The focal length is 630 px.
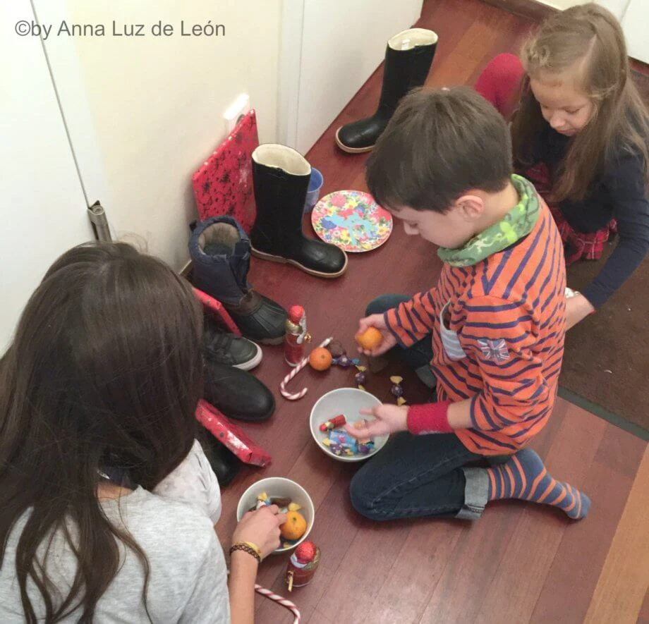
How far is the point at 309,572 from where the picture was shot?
1180 mm

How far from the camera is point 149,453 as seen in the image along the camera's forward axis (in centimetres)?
70

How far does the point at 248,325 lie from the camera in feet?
4.89

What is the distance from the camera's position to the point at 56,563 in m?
0.66

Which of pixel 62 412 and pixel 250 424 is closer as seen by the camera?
pixel 62 412

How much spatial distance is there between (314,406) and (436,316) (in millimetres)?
329

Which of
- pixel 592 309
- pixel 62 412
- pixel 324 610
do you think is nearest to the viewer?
pixel 62 412

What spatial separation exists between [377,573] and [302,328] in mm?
538

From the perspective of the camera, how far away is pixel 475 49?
2.32 m

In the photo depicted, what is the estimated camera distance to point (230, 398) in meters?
1.36

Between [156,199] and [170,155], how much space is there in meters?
0.10

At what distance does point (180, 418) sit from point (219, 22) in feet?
3.02

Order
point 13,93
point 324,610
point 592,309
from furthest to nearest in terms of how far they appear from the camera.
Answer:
point 592,309, point 324,610, point 13,93

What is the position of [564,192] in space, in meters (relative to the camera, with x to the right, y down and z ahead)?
(0.55, -0.27, 1.42)

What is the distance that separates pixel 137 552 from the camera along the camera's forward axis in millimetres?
676

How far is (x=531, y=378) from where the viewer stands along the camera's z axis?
3.35ft

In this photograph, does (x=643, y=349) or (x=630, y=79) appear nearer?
(x=630, y=79)

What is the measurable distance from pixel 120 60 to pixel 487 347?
78 centimetres

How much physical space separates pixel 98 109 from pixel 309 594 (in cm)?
98

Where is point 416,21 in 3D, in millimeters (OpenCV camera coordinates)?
(349, -1102, 2373)

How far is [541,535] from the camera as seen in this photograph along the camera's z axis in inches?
52.2

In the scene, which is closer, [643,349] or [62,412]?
[62,412]

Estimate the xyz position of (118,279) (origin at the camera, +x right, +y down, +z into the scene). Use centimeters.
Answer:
(-20, -3, 61)
